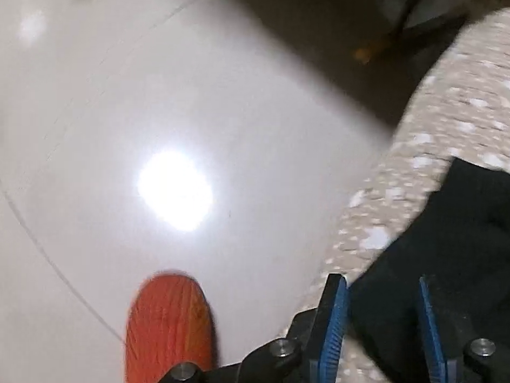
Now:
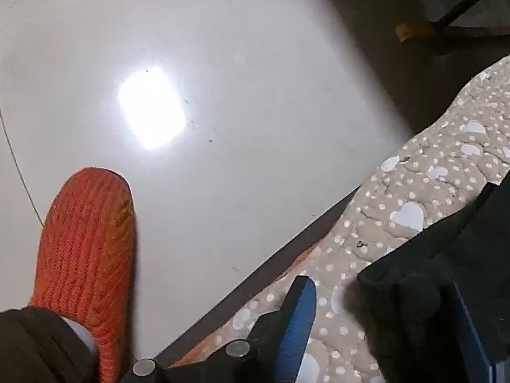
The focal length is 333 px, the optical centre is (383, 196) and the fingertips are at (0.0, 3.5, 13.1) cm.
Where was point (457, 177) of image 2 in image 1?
[410, 192]
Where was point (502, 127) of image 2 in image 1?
[446, 129]
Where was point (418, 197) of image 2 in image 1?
[381, 220]
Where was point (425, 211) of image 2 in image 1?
[388, 230]
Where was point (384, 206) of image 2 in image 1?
[356, 237]
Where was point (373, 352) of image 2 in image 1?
[367, 354]
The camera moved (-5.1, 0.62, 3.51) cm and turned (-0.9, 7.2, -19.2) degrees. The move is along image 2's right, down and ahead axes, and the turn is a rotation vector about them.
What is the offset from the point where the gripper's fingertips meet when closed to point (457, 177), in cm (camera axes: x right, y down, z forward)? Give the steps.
In image 1: (410, 192)
Lens distortion: small
Without the rotation = (410, 192) rotated by (0.9, -7.2, 19.2) degrees = (370, 189)
Shift in x = 370 − 457 = -87 px
Pixels from centre = 370 − 383 = -13 px
Depth = (focal length × move right − pixels from centre × move ahead) / shift = (333 × (-5.1) − (-13) × 3.51) / (-87) = (-1698.3 − (-45.63)) / (-87) = -1652.67 / (-87) = 19.0 cm
Right of the camera = (x − centre x) × depth / focal length = (457 − 383) × 19.0 / 333 = 4.2 cm
Down from the camera = (y − centre y) × depth / focal length = (177 − 196) × 19.0 / 333 = -1.1 cm
Offset = (right, down, depth) − fingertips = (4.2, -1.1, 19.0) − (0.0, 3.5, 13.1) = (4.2, -4.6, 5.9) cm
Between the fingers? no
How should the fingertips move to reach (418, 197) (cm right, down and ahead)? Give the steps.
In image 1: (381, 220)
Lens distortion: small
Without the rotation = (381, 220) rotated by (0.9, -7.2, 19.2) degrees = (333, 206)
Shift in x = 333 − 418 = -85 px
Pixels from centre = 333 − 383 = -50 px
Depth = (focal length × move right − pixels from centre × move ahead) / shift = (333 × (-5.1) − (-50) × 3.51) / (-85) = (-1698.3 − (-175.5)) / (-85) = -1522.8 / (-85) = 17.9 cm
Right of the camera = (x − centre x) × depth / focal length = (418 − 383) × 17.9 / 333 = 1.9 cm
Down from the camera = (y − centre y) × depth / focal length = (197 − 196) × 17.9 / 333 = 0.1 cm
Offset = (right, down, depth) − fingertips = (1.9, 0.1, 17.9) − (0.0, 3.5, 13.1) = (1.9, -3.4, 4.8) cm
Between the fingers? no
